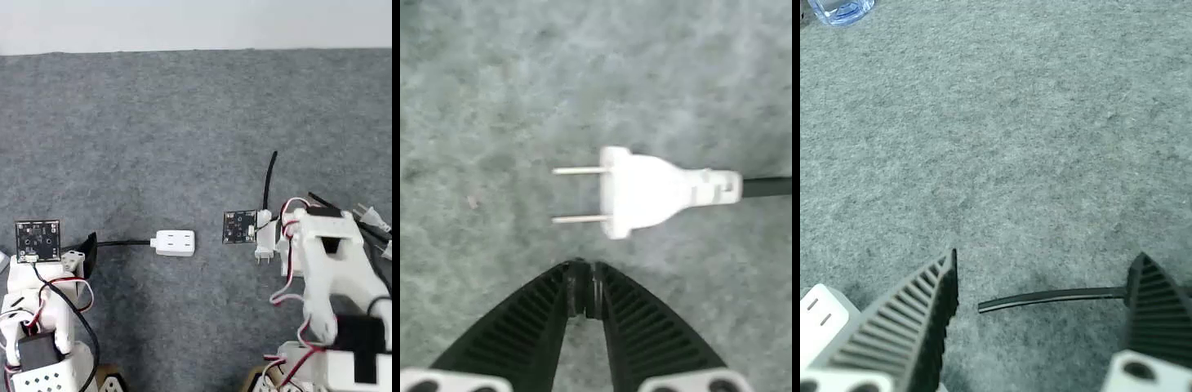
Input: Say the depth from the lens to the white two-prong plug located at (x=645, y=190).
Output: I'd estimate 10.3 centimetres.
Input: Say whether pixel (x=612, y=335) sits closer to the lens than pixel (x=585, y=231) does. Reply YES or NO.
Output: YES.
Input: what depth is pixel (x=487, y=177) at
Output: That's 10.5 centimetres.
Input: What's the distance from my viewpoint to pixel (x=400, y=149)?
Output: 10.0 centimetres from the camera.
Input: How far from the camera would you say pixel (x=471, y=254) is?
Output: 11.5 centimetres, roughly.
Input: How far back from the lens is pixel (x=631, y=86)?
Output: Approximately 9.7 centimetres.
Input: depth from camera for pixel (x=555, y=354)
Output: Maybe 10.1 centimetres.
